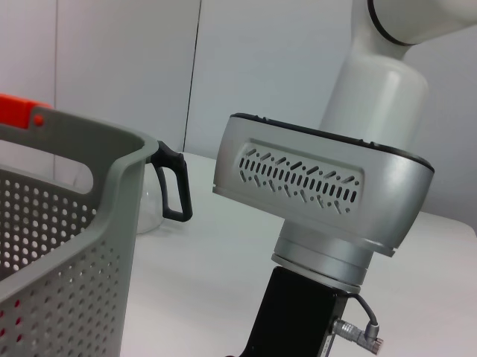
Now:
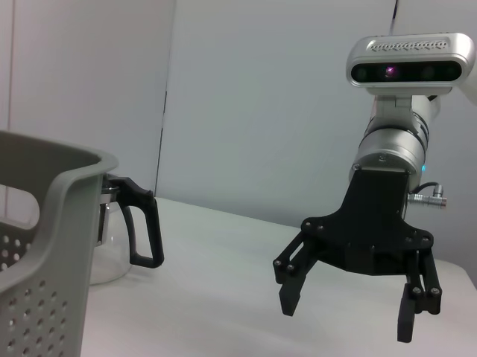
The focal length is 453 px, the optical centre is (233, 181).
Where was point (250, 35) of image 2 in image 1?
out of view
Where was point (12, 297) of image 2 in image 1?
[83, 254]
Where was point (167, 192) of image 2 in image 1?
[194, 145]
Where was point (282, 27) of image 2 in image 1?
out of view
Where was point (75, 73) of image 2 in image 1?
[113, 39]
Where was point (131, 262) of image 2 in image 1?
[164, 216]
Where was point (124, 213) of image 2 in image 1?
[157, 173]
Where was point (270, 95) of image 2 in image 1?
[297, 57]
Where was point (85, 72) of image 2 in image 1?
[121, 38]
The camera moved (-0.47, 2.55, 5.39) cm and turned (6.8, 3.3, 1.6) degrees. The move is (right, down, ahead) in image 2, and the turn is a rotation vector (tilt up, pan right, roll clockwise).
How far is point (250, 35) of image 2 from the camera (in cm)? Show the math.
Match in image 1: out of view, so can't triangulate
Estimated depth ~ 84.0 cm
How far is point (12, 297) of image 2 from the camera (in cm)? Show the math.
Match in image 1: (83, 254)
Lens distortion: small
Without the rotation = (83, 254) rotated by (-6.8, -3.3, -1.6) degrees = (52, 318)
Parallax in x = 52 - 12 = 40 px
Pixels from centre = 52 - 233 = -181 px
Depth = (focal length * move right - pixels from centre * move ahead) / parallax = (453 * (-0.47) - (-181) * 5.39) / 40 = (-212.91 - (-975.59)) / 40 = 762.68 / 40 = 19.1 cm
